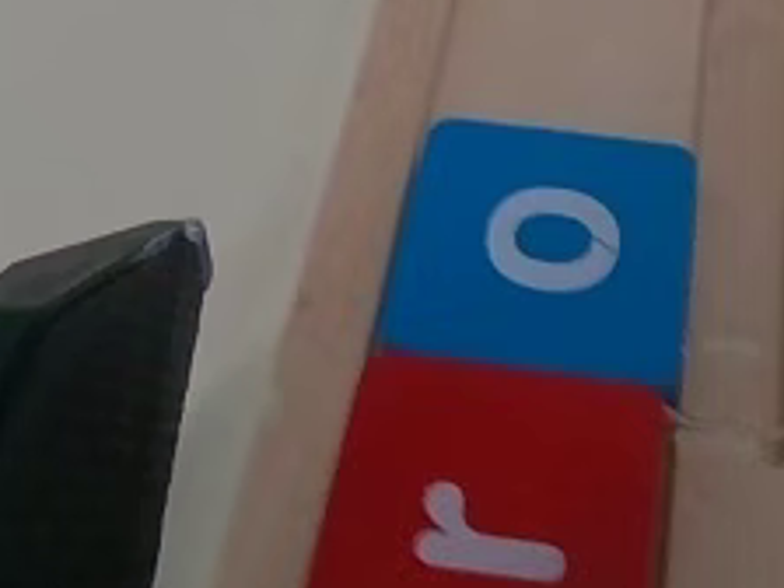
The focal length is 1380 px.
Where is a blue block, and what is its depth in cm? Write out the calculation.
Location: (544, 253)
Endpoints: (402, 225), (688, 274)
Size in pixels = √((688 − 402)² + (274 − 225)²) = 290 px
Real size ≈ 3.0 cm
Distance = focal length × real size ÷ size in pixels = 1380 × 3.0 ÷ 290 = 14.3 cm
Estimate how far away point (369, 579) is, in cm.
11.8
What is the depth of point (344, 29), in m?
0.18
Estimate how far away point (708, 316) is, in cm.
14.3
